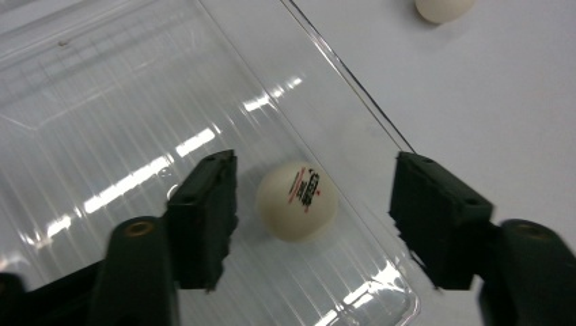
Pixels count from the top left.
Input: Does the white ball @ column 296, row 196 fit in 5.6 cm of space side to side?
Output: Yes.
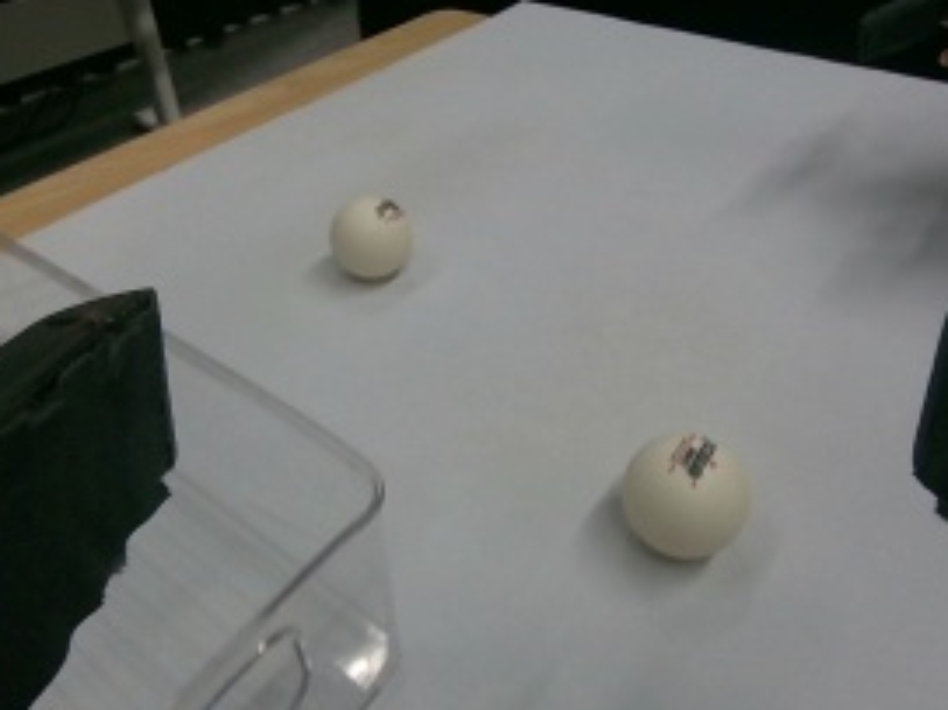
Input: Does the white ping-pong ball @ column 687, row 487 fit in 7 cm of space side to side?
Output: Yes.
